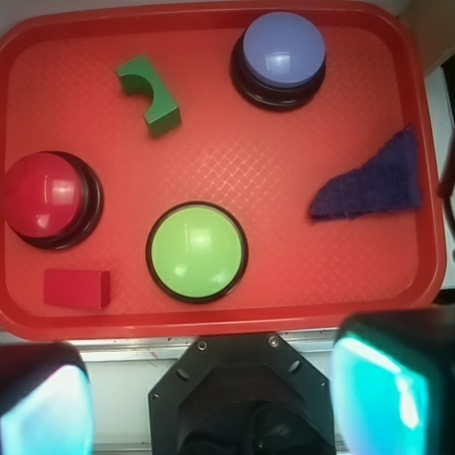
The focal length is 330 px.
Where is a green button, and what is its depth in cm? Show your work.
Location: (196, 250)
Edges: (161, 216), (232, 287)
Size in pixels = sqrt((232 - 161)**2 + (287 - 216)**2) = 100 px
Actual size ~ 8.0 cm
Distance from the camera = focal length * actual size / size in pixels = 330 * 8.0 / 100 = 26.4 cm
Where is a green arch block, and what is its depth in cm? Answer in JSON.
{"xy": [151, 94], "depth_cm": 29.5}
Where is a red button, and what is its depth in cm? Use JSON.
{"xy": [47, 196], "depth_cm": 26.4}
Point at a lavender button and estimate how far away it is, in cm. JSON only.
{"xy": [282, 56], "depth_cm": 27.2}
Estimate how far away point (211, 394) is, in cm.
24.2
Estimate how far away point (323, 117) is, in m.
0.30
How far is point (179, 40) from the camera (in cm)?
31.1
